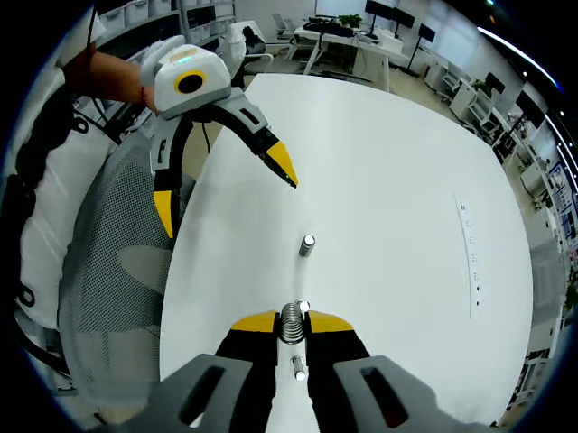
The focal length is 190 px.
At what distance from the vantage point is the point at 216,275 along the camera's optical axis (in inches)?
10.12

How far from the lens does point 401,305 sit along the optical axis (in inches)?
9.66

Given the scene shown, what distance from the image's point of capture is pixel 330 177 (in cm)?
33.7

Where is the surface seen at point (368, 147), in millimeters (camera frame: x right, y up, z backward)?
(171, 171, -379)

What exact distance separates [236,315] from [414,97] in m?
3.454

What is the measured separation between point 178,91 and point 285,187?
0.234 meters

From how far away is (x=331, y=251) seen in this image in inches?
11.02

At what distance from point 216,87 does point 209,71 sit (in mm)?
24

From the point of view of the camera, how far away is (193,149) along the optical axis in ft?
4.508

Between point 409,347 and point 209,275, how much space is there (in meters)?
0.337

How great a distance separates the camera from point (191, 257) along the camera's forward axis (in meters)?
0.266

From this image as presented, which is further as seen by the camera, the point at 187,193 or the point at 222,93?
the point at 187,193

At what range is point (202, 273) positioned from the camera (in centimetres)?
25.7

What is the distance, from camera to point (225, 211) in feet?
0.986

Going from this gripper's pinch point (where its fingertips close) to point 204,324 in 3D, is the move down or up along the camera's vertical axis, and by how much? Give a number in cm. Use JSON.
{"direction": "down", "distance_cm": 8.4}

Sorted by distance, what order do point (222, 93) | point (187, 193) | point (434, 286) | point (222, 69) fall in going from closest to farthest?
point (222, 69) → point (222, 93) → point (434, 286) → point (187, 193)

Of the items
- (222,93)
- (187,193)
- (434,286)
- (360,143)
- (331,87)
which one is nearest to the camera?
(222,93)

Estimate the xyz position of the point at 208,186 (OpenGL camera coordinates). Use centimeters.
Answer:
(-15.5, 6.8, -32.0)

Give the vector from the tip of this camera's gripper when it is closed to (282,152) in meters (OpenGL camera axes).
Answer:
(-0.014, 0.133, -0.054)

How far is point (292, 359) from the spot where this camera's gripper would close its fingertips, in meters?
0.152

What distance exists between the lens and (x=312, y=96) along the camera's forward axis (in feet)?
1.513

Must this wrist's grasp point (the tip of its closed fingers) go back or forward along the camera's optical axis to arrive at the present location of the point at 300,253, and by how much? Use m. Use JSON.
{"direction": "forward", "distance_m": 0.148}

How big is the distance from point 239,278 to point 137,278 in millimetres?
197

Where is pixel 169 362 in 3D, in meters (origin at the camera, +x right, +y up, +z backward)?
(-0.194, -0.219, -0.190)

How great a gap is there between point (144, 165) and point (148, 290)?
0.726 feet

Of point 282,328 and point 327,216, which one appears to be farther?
point 327,216

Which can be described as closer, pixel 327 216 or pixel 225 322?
pixel 225 322
